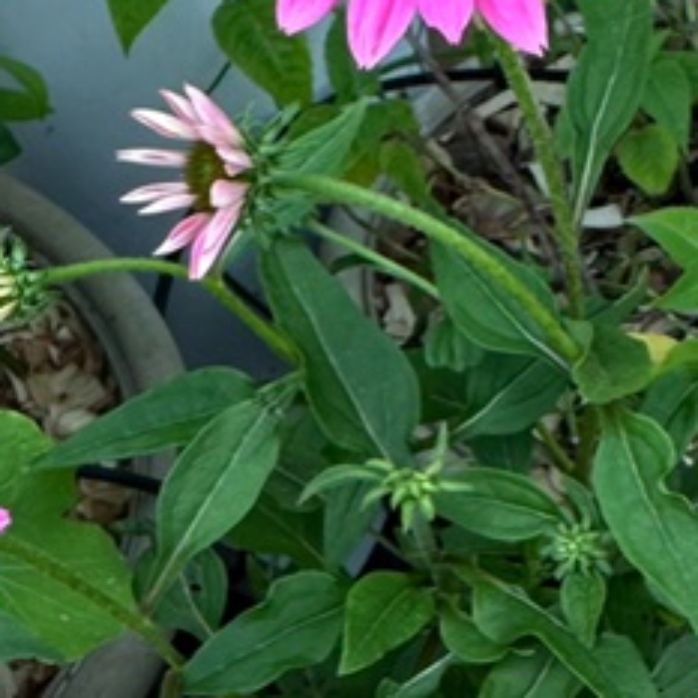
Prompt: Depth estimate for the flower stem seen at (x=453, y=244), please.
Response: approximately 66.7cm

